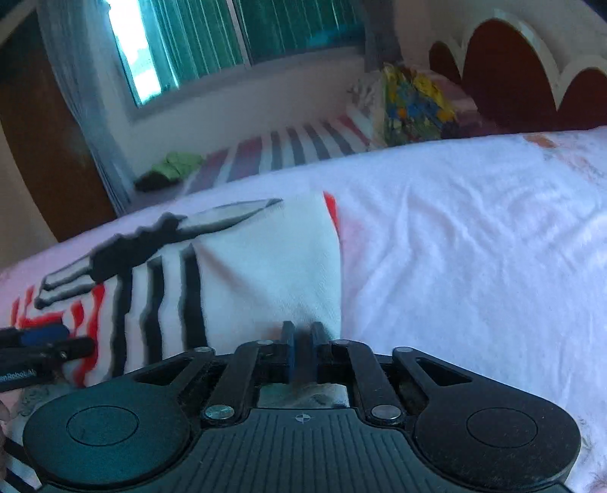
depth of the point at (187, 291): 21.0 centimeters
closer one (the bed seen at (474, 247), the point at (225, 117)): The bed seen at (474, 247)
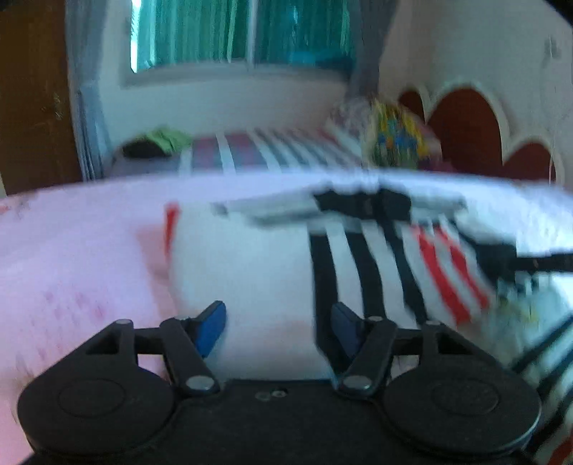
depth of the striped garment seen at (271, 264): 21.5 centimeters
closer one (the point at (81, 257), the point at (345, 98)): The point at (81, 257)
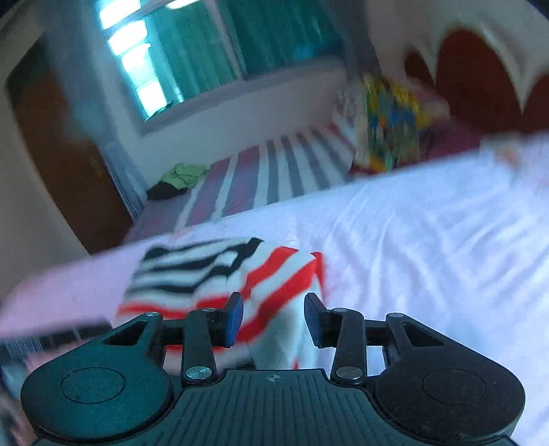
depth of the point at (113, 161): 144.7 centimeters
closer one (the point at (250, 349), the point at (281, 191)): The point at (250, 349)
